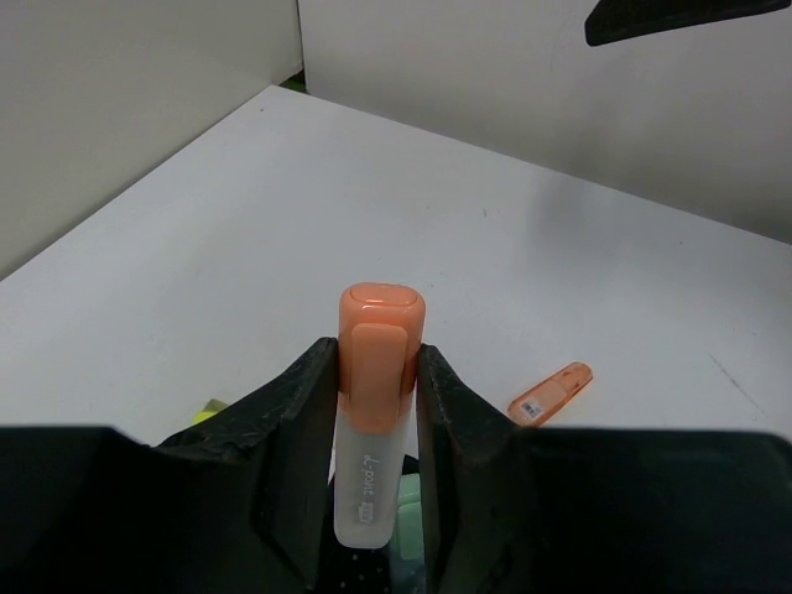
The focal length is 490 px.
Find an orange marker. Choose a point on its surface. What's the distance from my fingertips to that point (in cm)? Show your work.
Where the fingertips would meet: at (376, 355), depth ≈ 14.9 cm
Orange marker: at (546, 399), depth ≈ 38.3 cm
Ahead = object depth − fingertip depth = 38.3 − 14.9 = 23.4 cm
Right of the fingertips ≈ 12.5 cm
Down from the fingertips ≈ 6.1 cm
Total distance = √(ahead² + right² + down²) = √(23.4² + 12.5² + 6.1²) = 27.2 cm
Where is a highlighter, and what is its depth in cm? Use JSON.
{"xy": [380, 316], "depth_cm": 13.0}
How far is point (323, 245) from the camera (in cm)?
49.5
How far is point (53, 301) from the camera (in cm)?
42.7
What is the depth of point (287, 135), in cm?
61.8
